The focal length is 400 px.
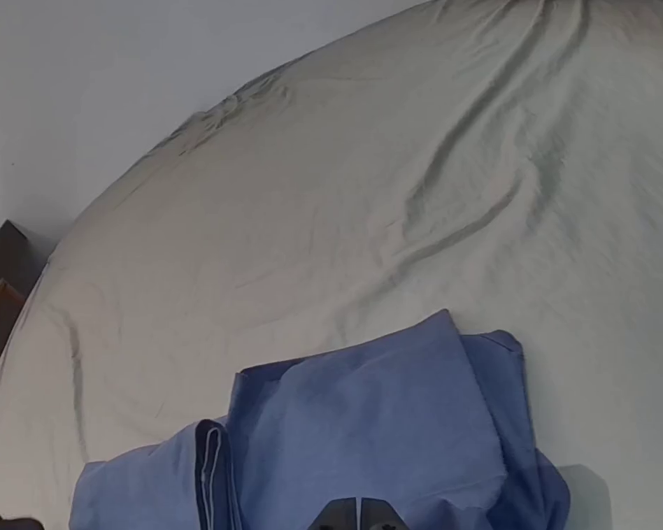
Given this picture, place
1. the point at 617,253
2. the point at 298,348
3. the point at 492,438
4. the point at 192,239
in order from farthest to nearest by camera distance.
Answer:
the point at 192,239
the point at 298,348
the point at 617,253
the point at 492,438

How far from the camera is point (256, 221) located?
20.64 inches

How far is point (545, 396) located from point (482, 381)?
41 millimetres

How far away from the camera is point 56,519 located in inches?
13.12

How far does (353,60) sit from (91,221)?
98.9cm

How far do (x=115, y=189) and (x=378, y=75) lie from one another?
1.06 metres

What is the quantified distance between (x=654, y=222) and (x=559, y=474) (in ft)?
0.70

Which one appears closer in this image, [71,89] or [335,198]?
[335,198]

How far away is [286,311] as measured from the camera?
1.203 feet

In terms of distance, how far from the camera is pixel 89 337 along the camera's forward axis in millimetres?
581

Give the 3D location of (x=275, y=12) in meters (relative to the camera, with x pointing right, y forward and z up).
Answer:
(-0.198, 1.167, 0.848)

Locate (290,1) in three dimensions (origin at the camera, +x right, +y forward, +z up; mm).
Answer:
(-148, 1150, 879)

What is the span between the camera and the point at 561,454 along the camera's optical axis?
0.17 metres

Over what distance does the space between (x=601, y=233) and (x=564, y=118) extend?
0.19 metres

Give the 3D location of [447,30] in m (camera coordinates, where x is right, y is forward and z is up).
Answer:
(0.248, 0.790, 0.543)

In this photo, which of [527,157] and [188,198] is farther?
[188,198]

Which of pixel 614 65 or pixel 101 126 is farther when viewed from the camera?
pixel 101 126

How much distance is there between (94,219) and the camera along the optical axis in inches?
47.74

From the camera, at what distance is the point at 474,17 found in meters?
0.79

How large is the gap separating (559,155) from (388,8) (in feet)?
3.73

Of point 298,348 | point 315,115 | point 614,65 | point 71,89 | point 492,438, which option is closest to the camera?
point 492,438

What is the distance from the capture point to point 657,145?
0.952 ft

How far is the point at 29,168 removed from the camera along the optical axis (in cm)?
133.8
